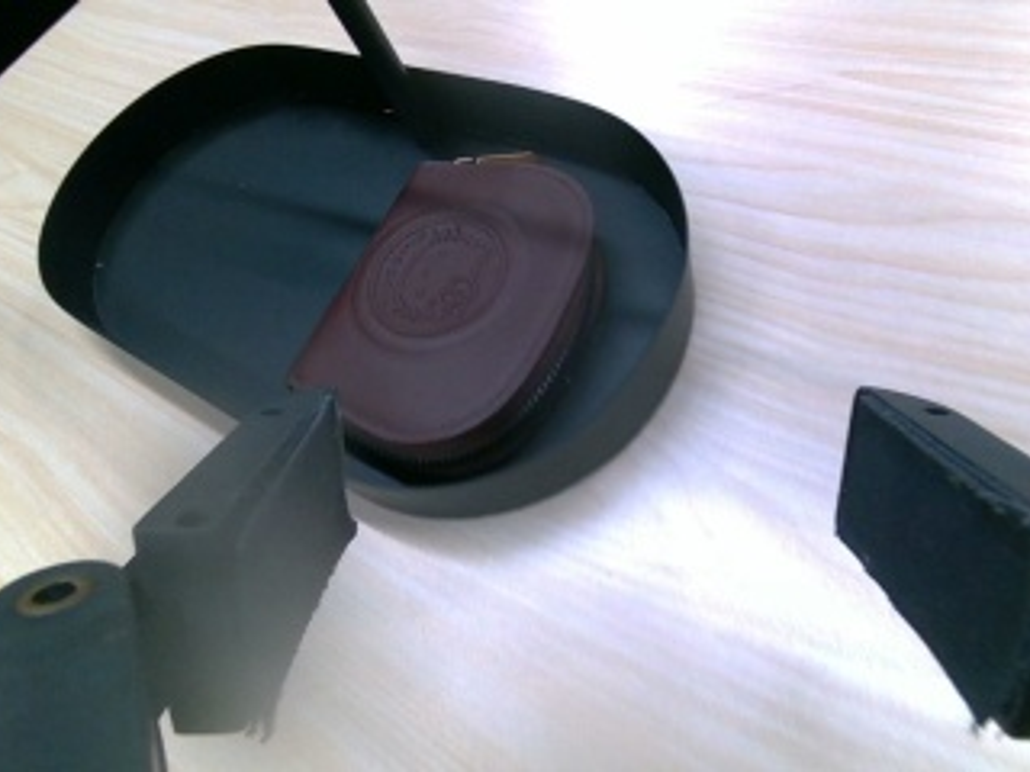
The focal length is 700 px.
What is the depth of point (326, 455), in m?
0.09
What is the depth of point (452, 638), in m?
0.20
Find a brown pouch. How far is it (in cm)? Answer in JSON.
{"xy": [458, 320], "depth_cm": 21.6}
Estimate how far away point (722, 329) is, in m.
0.22
